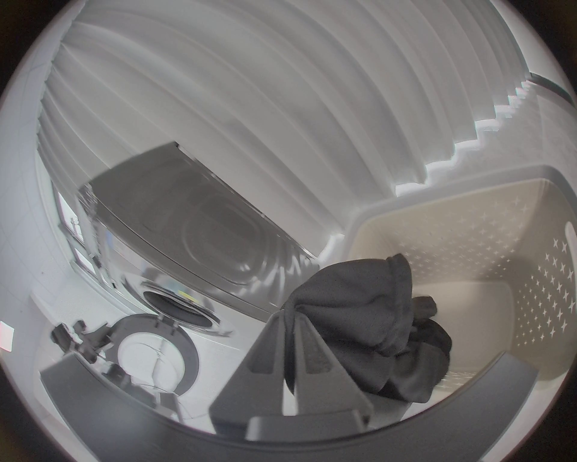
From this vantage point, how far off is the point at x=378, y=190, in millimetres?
586
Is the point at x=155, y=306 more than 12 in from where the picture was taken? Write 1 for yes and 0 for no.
1
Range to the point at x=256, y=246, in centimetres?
50.6
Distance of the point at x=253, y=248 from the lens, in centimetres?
49.1
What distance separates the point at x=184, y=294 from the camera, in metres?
0.311
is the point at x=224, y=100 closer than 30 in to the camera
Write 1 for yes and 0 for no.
1
